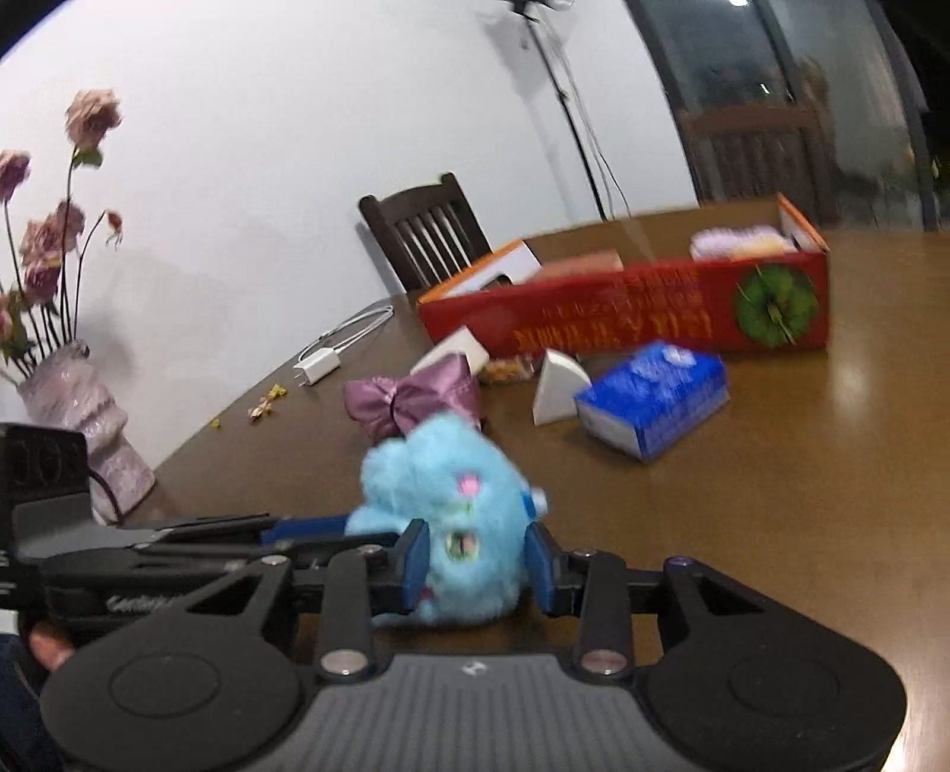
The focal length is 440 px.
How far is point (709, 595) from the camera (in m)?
0.081
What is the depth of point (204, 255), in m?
0.630
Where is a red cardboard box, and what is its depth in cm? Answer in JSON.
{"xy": [622, 308], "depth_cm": 27.8}
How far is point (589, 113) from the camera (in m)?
1.457
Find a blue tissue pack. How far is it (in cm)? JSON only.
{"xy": [652, 397], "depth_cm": 21.1}
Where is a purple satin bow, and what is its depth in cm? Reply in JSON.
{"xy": [410, 397], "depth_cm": 29.1}
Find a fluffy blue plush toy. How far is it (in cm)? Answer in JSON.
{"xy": [440, 481], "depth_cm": 15.4}
